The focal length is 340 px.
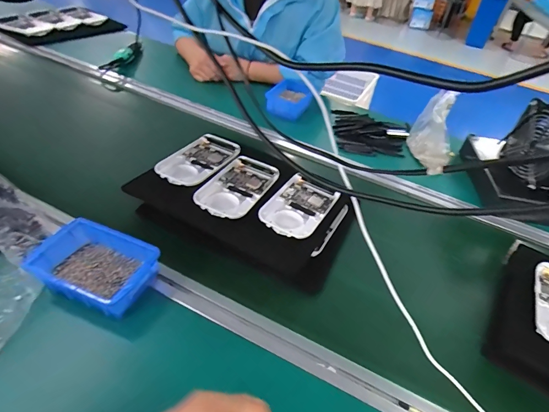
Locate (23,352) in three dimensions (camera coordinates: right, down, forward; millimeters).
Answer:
(-301, 177, 435)

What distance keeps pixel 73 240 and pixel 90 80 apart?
2.179ft

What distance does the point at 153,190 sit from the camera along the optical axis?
608 mm

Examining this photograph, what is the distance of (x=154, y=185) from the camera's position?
0.61 m

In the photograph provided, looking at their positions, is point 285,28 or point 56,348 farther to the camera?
point 285,28

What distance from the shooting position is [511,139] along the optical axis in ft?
2.33

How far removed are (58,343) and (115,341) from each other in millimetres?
64

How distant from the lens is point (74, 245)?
0.52m

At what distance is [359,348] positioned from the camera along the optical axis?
0.51m

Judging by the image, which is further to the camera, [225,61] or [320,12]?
[225,61]

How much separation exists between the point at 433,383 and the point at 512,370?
0.10 m

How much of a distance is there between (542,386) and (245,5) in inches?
41.22

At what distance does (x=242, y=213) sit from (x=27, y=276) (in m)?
0.30

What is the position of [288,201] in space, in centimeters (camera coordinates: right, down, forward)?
(2.7, -0.8, 60.2)

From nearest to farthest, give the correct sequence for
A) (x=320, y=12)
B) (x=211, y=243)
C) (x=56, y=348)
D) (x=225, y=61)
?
(x=56, y=348), (x=211, y=243), (x=320, y=12), (x=225, y=61)

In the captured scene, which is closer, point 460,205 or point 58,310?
point 58,310

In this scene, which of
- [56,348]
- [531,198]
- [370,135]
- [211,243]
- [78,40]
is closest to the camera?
[56,348]

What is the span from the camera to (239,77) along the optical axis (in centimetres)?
111.1

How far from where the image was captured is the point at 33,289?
0.47 m

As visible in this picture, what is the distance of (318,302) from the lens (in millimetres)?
522

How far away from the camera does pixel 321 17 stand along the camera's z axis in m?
0.97

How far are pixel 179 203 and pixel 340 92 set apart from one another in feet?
5.05

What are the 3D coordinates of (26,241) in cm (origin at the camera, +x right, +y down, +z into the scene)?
(-35.4, 5.1, 51.5)
